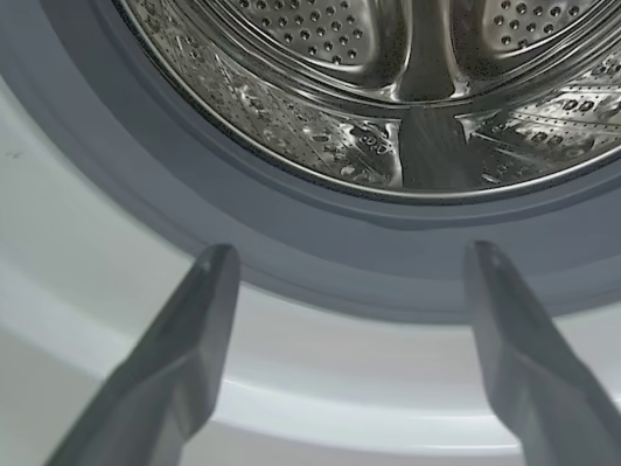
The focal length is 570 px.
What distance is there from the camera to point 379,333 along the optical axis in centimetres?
27.9

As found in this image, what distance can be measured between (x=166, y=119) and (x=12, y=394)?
0.540ft

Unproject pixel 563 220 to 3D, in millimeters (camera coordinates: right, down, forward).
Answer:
(121, -6, 267)

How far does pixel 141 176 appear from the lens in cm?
23.2

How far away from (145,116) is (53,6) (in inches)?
2.25

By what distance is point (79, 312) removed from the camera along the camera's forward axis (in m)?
0.285

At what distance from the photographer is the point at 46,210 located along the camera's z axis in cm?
25.1

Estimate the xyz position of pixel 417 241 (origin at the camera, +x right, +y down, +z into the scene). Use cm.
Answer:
(5.3, 0.5, 28.2)

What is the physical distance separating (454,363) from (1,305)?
214 mm

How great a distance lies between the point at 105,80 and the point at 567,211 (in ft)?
0.702

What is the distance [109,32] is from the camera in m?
0.258

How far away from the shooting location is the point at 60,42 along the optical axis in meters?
0.202

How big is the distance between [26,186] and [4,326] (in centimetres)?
7.1

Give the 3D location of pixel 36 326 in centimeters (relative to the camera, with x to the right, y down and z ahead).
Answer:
(-12.6, 4.3, 27.6)

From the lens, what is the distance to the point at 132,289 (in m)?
0.276

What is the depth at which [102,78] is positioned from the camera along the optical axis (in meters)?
0.225

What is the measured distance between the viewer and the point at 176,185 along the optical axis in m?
0.235

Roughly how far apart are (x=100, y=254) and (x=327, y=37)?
40.1 cm
